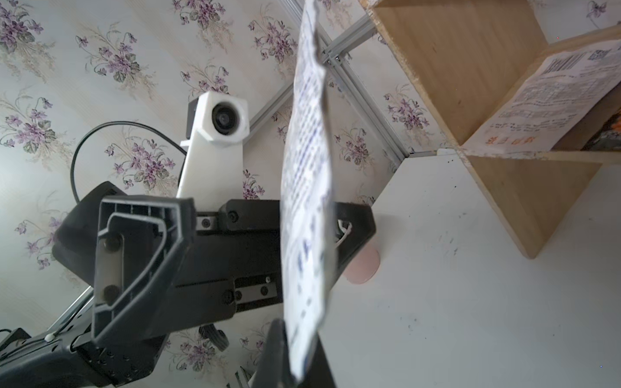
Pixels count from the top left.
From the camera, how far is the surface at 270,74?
0.760 meters
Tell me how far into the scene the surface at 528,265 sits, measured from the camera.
0.472 meters
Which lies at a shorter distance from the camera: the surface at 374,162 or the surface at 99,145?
The surface at 99,145
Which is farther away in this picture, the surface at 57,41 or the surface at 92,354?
The surface at 57,41
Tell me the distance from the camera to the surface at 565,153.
0.286 meters
